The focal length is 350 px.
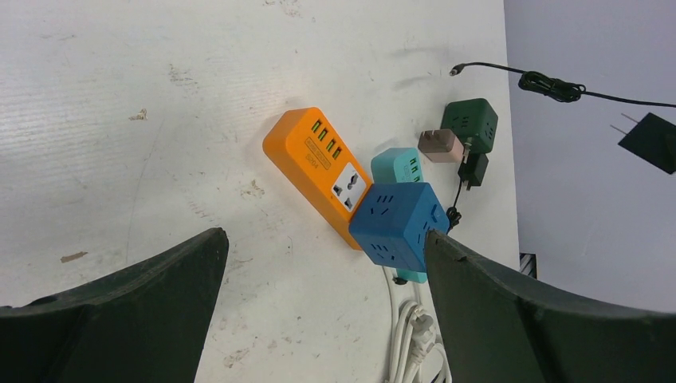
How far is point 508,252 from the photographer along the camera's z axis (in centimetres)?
68.9

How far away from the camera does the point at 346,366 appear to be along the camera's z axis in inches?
14.43

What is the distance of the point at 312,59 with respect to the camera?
316mm

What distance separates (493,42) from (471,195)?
0.901 ft

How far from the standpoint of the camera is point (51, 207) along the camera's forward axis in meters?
0.19

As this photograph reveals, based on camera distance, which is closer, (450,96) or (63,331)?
(63,331)

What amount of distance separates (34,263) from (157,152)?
0.09 metres

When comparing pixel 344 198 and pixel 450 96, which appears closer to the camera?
pixel 344 198

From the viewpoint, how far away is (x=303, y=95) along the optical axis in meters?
0.31

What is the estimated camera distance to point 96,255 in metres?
0.20

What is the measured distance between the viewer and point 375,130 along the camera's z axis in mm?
382

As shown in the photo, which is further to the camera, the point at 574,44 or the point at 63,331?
the point at 574,44

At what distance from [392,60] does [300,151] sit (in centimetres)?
20.0

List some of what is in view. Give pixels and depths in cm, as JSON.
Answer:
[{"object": "green cube", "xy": [469, 125], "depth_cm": 44.8}, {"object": "small pinkish adapter", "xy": [440, 144], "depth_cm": 42.4}]

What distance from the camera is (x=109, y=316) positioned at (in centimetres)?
7.3

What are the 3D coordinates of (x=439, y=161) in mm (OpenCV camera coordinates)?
(139, -46, 464)

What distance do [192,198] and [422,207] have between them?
181 millimetres

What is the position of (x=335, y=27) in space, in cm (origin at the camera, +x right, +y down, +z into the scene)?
(-0.1, -16.3, 33.4)
